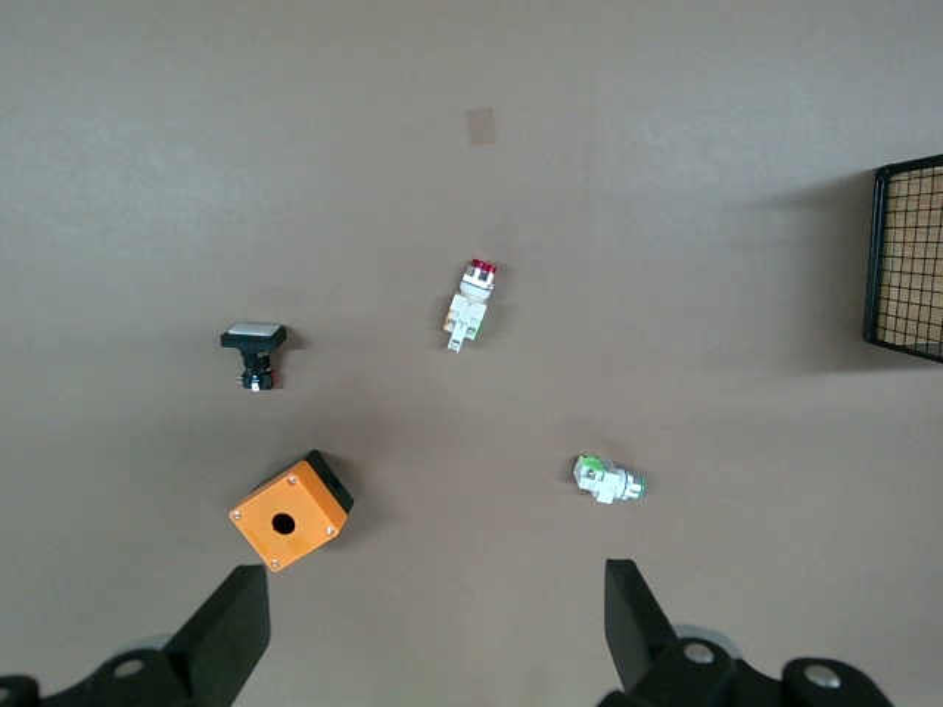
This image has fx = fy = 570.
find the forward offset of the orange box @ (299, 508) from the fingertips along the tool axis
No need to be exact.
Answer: 34 centimetres
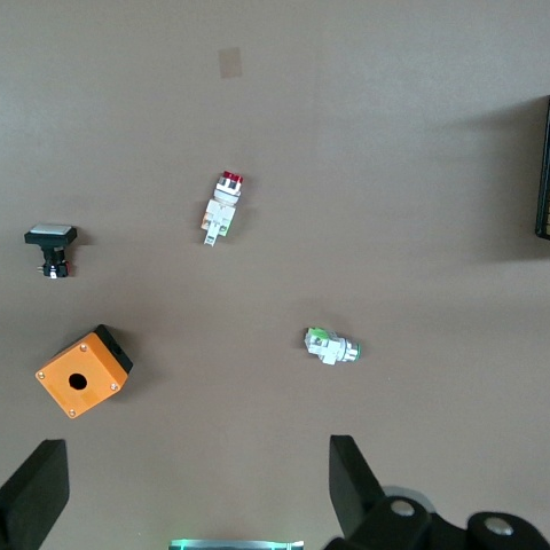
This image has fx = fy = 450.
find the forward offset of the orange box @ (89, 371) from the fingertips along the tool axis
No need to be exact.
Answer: 34 centimetres
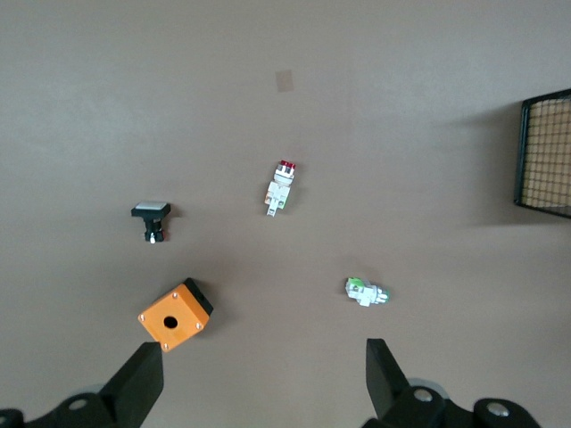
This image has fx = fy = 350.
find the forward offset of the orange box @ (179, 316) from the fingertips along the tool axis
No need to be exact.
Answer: 34 centimetres
